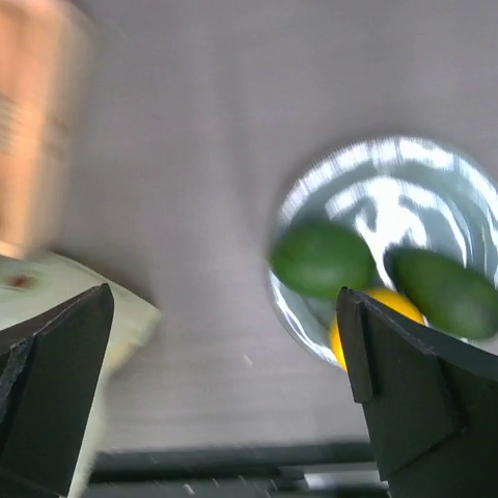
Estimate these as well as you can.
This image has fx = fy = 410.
Query: How long is a straight line from the fingertips to the avocado @ <458, 300>?
Result: The gap is 24.4 cm.
Query: Give the depth of the grey plate @ <408, 191> relative to the camera.
Result: Maybe 35.3 cm.
Query: hmm, the grey plate @ <408, 191>... left of my hand or right?
Result: Hmm, right.
